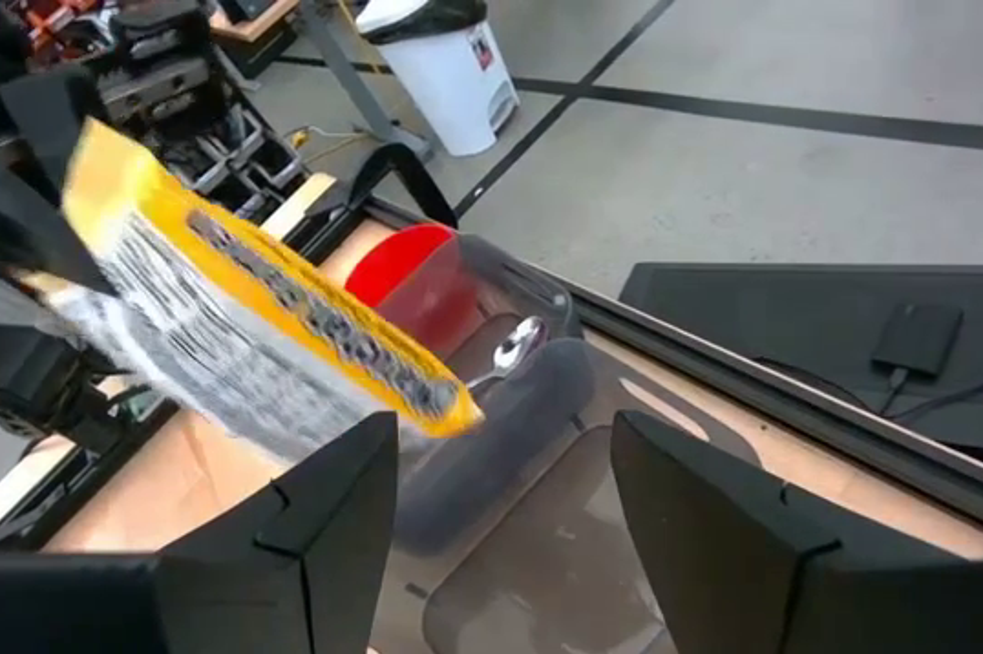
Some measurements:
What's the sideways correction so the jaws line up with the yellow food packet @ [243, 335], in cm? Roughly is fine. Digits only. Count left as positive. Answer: 7
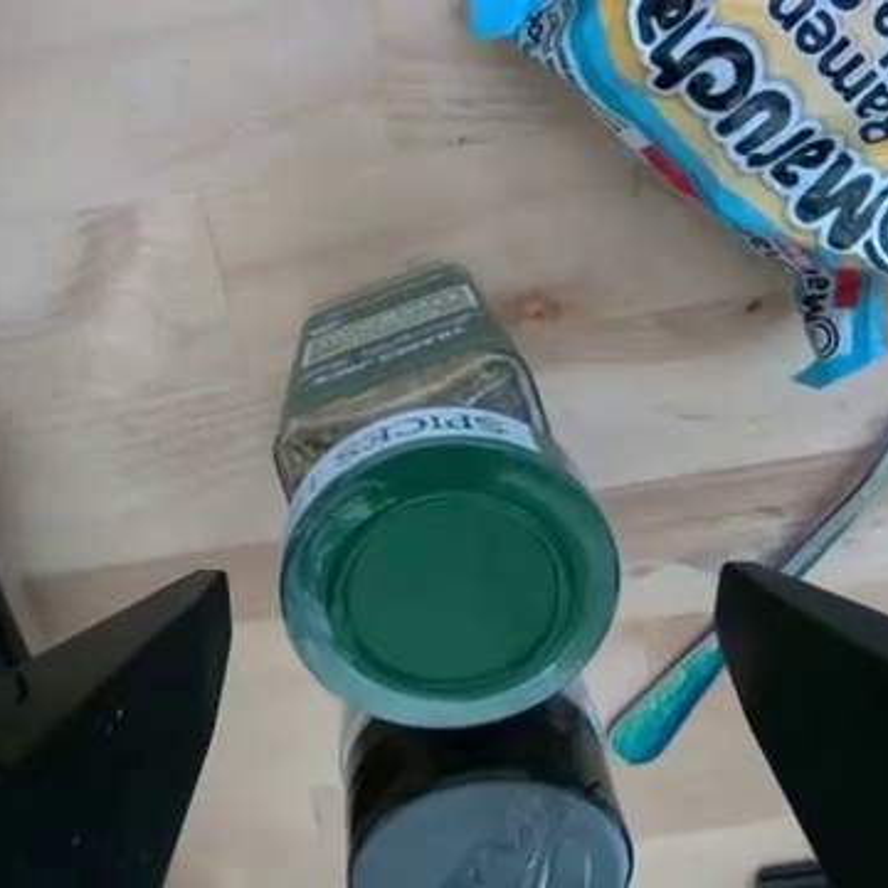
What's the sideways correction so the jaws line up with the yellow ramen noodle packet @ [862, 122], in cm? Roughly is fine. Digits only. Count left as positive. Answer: -7
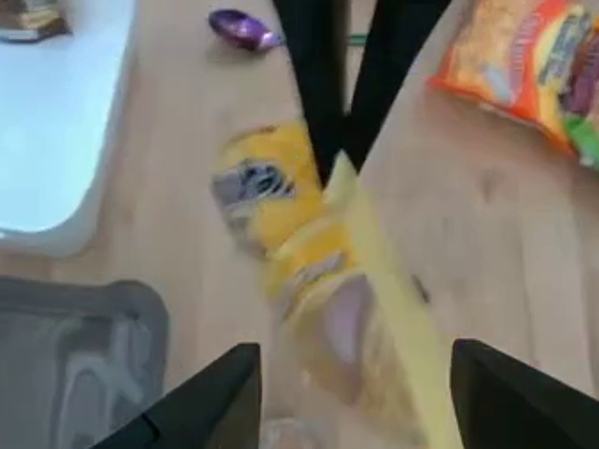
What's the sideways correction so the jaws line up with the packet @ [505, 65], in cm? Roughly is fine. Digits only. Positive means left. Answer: -14
